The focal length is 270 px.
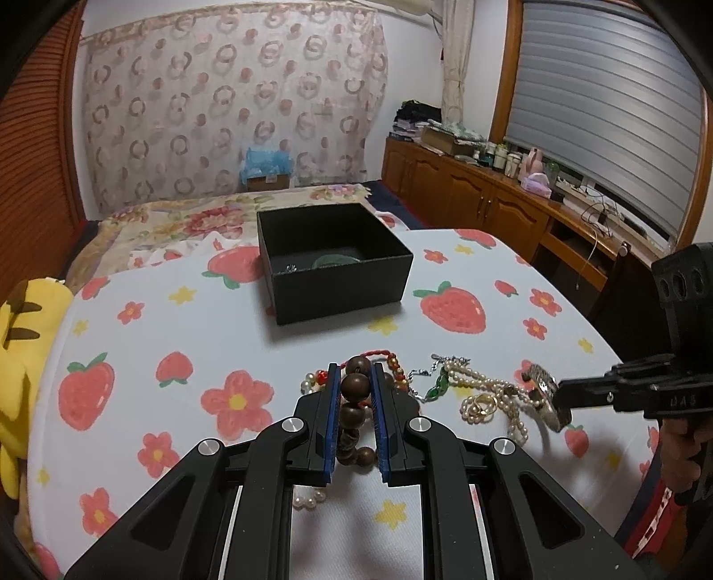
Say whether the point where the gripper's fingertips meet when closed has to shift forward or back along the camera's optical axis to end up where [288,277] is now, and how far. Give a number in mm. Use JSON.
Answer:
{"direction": "forward", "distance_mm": 75}

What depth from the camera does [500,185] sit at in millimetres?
1213

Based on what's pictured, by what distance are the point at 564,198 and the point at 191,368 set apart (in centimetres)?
182.8

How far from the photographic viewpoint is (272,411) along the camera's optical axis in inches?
6.96

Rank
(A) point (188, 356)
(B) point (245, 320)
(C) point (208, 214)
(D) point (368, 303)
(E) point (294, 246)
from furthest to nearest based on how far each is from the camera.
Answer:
(C) point (208, 214) → (E) point (294, 246) → (D) point (368, 303) → (B) point (245, 320) → (A) point (188, 356)

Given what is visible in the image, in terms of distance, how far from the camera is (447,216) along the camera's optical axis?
1.64 metres

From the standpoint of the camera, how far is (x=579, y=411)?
190 millimetres

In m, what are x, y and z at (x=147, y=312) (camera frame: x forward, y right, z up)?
(0.225, -0.217, -0.009)

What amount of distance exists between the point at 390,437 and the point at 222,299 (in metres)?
0.24

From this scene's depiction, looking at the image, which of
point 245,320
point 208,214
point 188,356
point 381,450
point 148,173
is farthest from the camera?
point 148,173

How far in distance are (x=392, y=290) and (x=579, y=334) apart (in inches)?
10.65

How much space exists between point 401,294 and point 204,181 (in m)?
2.00

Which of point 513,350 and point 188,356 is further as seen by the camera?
point 513,350

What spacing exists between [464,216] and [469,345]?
1476 mm

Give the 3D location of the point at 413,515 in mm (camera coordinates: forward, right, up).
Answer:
(131, 36, -131)

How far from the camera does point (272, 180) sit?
1.68 m

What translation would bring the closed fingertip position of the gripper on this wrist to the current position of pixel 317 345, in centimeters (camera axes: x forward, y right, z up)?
(9.7, -3.2, -0.1)

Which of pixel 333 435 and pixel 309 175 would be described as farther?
pixel 309 175

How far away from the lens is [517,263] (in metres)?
0.39

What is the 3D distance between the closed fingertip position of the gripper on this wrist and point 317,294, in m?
0.11

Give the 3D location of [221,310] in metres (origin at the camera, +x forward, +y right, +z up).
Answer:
(0.243, -0.130, -0.007)

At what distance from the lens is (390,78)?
162.9cm

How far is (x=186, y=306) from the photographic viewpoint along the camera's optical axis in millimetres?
240

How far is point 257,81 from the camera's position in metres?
1.34

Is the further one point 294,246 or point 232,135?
point 232,135

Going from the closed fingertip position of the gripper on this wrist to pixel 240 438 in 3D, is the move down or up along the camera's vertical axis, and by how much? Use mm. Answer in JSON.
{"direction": "down", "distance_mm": 56}

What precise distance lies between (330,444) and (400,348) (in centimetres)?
16.8
